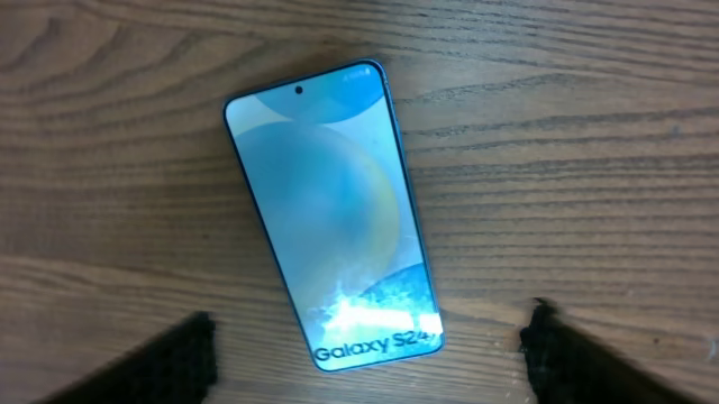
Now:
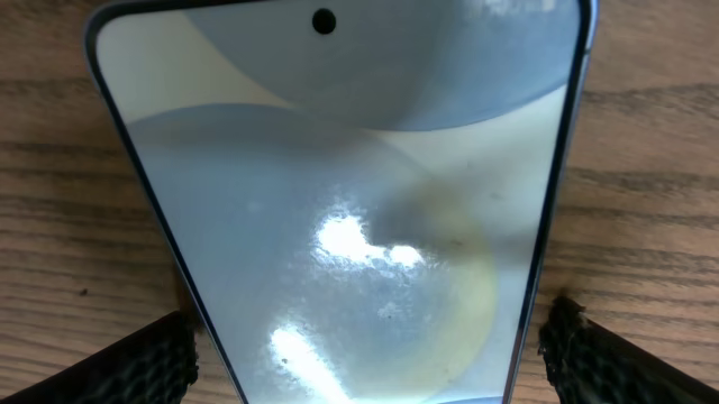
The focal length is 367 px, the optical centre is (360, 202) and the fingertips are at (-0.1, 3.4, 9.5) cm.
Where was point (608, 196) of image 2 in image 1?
[433, 141]
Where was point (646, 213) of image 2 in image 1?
[454, 146]
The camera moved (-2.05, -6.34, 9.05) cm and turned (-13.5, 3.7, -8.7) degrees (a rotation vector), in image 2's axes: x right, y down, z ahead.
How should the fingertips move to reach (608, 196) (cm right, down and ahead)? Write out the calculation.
In image 1: (433, 141)
Lens distortion: small
Without the rotation = (433, 141) rotated by (13.5, -3.7, 8.7) degrees = (428, 59)
Shift in x = 428 − 608 = -180 px
Pixels from centre = 428 − 360 = 68 px
Depth = (focal length × move right − pixels from centre × move ahead) / shift = (367 × (-2.05) − 68 × 9.05) / (-180) = (-752.35 − 615.4) / (-180) = -1367.75 / (-180) = 7.6 cm
Right of the camera = (x − centre x) × depth / focal length = (608 − 360) × 7.6 / 367 = 5.1 cm
Down from the camera = (y − centre y) × depth / focal length = (196 − 202) × 7.6 / 367 = -0.1 cm
From the fingertips = (right, down, depth) − fingertips = (5.1, -0.1, 7.6) − (-0.1, 3.4, 9.5) = (5.2, -3.5, -1.9) cm
If I closed now, would that point be between the fingertips? no
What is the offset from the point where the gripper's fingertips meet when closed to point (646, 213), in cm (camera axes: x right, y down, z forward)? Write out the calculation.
In image 1: (454, 146)
Lens distortion: small
Without the rotation = (454, 146) rotated by (13.5, -3.7, 8.7) degrees = (449, 69)
Shift in x = 449 − 646 = -197 px
Pixels from centre = 449 − 360 = 89 px
Depth = (focal length × move right − pixels from centre × move ahead) / shift = (367 × (-2.05) − 89 × 9.05) / (-197) = (-752.35 − 805.45) / (-197) = -1557.8 / (-197) = 7.9 cm
Right of the camera = (x − centre x) × depth / focal length = (646 − 360) × 7.9 / 367 = 6.2 cm
Down from the camera = (y − centre y) × depth / focal length = (213 − 202) × 7.9 / 367 = 0.2 cm
From the fingertips = (right, down, depth) − fingertips = (6.2, 0.2, 7.9) − (-0.1, 3.4, 9.5) = (6.3, -3.2, -1.6) cm
If I closed now, would that point be between the fingertips? no
